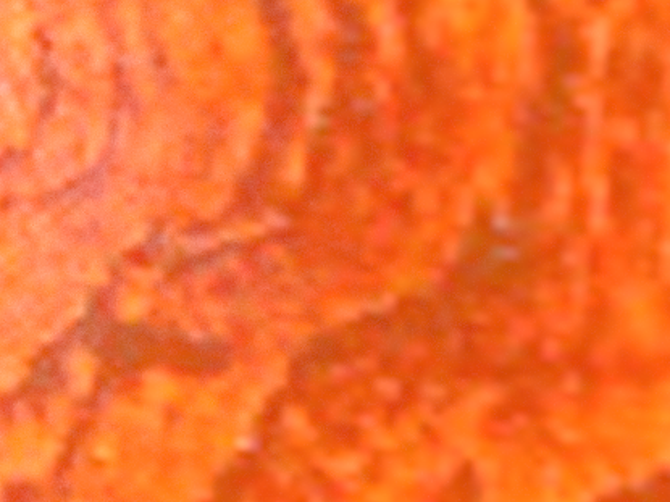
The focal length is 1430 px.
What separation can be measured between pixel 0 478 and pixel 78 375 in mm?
46

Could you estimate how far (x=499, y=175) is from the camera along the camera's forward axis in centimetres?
44

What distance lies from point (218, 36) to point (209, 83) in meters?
0.02

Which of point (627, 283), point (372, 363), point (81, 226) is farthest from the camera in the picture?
point (81, 226)

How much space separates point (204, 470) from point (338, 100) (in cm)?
13

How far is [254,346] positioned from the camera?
1.55 ft

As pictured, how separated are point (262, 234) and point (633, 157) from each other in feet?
0.40

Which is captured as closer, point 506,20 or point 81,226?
point 506,20

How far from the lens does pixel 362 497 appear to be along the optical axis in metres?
0.46

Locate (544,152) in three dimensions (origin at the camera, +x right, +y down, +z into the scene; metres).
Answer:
(0.06, -0.03, 0.44)

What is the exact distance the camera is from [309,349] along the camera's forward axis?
467 millimetres

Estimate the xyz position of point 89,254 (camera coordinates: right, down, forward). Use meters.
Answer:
(-0.08, 0.00, 0.49)

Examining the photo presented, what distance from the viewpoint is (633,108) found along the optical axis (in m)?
0.43

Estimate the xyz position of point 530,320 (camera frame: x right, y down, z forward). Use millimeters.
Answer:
(61, 22, 442)

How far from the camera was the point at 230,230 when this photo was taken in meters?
0.47

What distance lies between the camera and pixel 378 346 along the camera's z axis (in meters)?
0.46

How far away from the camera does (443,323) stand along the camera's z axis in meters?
0.45

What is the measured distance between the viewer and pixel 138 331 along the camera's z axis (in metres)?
0.49

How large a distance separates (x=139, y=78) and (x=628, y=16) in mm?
163

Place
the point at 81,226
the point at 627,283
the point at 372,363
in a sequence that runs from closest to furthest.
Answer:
the point at 627,283
the point at 372,363
the point at 81,226

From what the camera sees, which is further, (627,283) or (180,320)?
(180,320)

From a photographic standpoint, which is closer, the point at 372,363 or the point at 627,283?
the point at 627,283

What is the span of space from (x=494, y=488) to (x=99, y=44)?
0.64 feet
